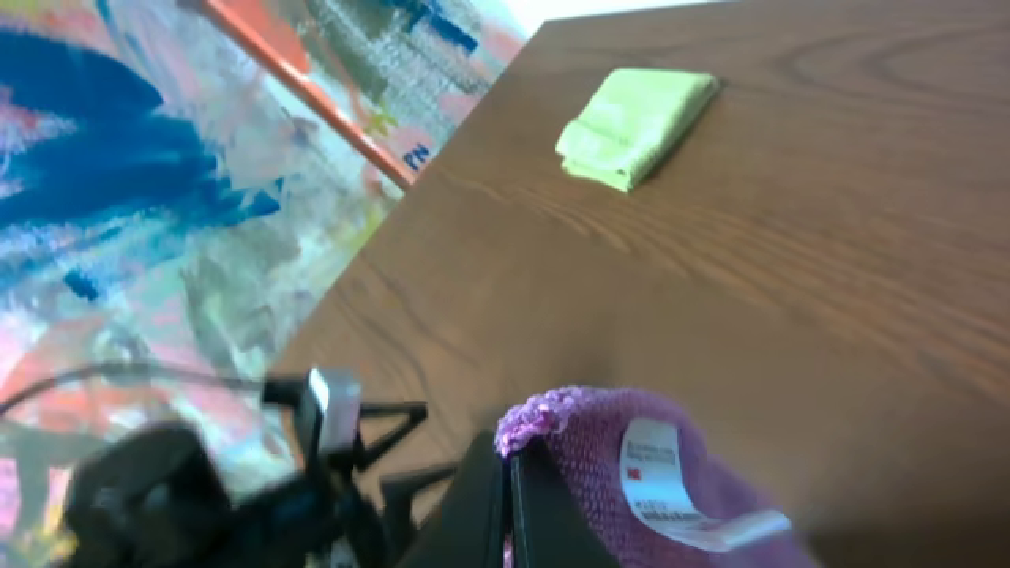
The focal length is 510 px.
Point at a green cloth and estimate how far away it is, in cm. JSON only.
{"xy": [647, 103], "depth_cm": 55.1}
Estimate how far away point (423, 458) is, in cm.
54.0
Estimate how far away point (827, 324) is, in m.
0.35
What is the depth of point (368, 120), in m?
1.08
